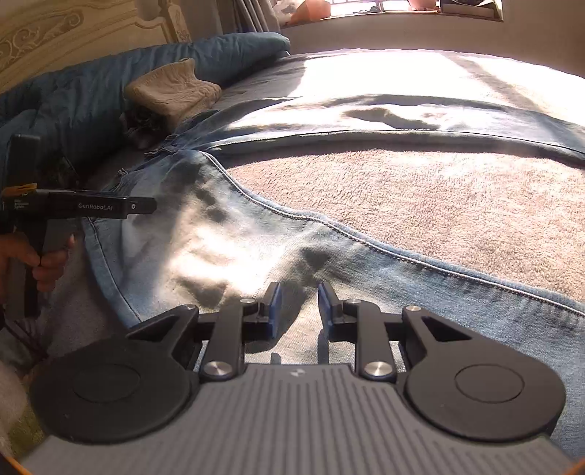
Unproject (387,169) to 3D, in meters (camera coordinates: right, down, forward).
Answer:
(0.079, -0.055, 0.233)

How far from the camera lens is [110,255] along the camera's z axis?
9.56 inches

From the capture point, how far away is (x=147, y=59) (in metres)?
0.627

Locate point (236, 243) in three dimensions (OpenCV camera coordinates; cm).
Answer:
(-4.9, 1.0, 20.8)

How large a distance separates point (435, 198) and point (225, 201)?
0.184 meters

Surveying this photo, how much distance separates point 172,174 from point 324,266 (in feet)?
0.734

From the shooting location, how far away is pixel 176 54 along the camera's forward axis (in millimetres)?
674

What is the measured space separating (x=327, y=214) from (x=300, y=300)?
82mm

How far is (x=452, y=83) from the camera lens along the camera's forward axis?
392 millimetres

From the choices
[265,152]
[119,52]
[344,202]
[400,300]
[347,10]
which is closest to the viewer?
[400,300]

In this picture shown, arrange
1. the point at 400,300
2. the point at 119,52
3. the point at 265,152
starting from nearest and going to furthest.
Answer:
the point at 400,300
the point at 265,152
the point at 119,52

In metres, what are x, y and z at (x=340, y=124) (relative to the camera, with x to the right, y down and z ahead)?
(0.048, -0.125, 0.302)

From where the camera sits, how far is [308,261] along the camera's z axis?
17.8 cm

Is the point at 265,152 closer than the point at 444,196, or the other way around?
the point at 444,196

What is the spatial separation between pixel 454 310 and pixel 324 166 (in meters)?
0.178

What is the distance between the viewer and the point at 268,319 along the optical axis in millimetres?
90

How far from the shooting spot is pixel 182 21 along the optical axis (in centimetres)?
113.2

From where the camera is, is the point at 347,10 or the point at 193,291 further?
the point at 347,10

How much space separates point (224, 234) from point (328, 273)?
98 mm

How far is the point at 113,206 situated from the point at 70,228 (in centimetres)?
7.0

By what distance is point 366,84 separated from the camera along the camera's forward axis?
1.467ft

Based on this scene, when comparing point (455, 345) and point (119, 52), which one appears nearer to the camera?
point (455, 345)

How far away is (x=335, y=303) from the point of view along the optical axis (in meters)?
0.100
